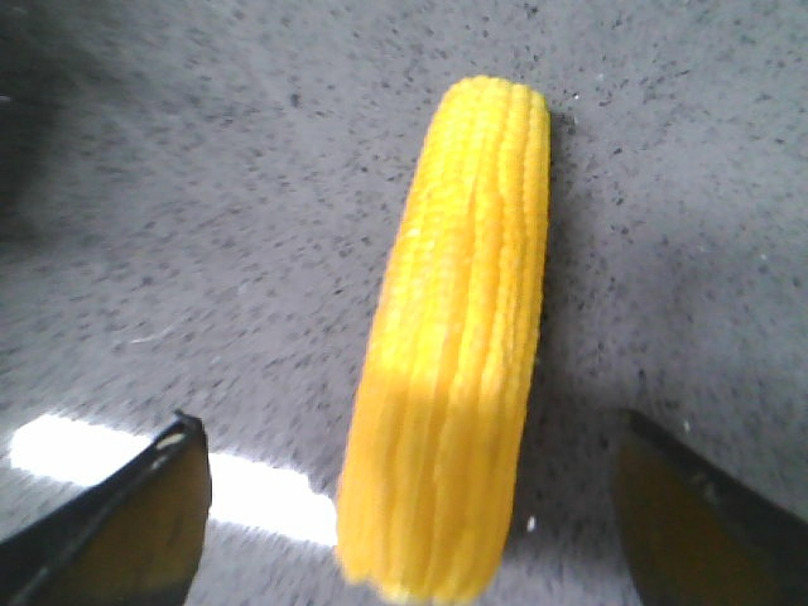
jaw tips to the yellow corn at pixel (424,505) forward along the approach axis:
3.4 centimetres
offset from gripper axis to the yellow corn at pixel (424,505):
0.4 centimetres right and 3.9 centimetres down
